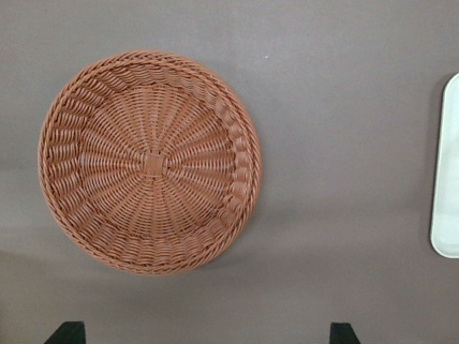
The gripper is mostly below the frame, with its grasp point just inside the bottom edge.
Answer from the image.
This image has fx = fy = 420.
the round reddish-brown wicker basket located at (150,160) left/right of gripper: Left.
Up/down (gripper camera) from the gripper axis to the round reddish-brown wicker basket: Up.
jaw tips to the round reddish-brown wicker basket forward along the tool axis: 43 cm.
